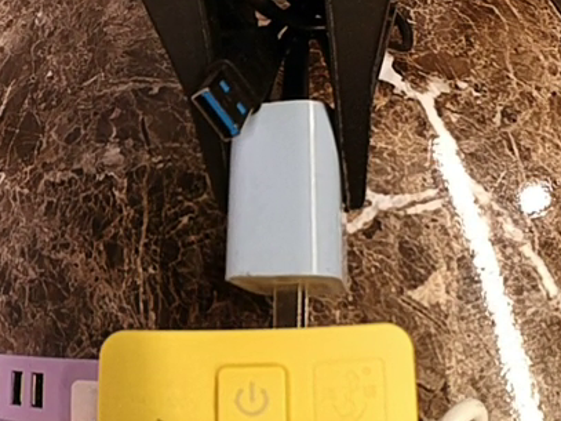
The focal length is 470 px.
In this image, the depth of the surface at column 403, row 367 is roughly 7.9 cm.
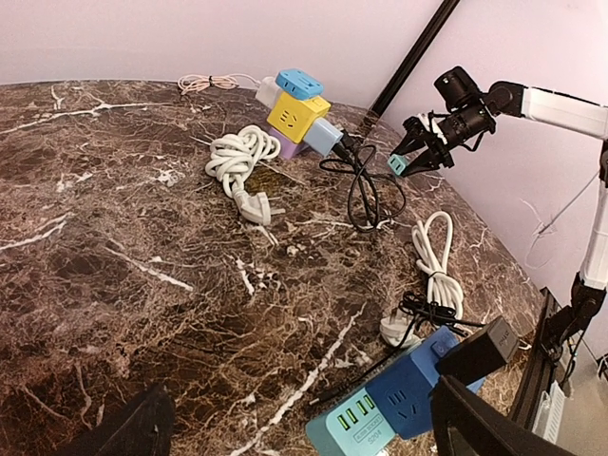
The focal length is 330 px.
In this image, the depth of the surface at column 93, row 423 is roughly 15.6 cm.
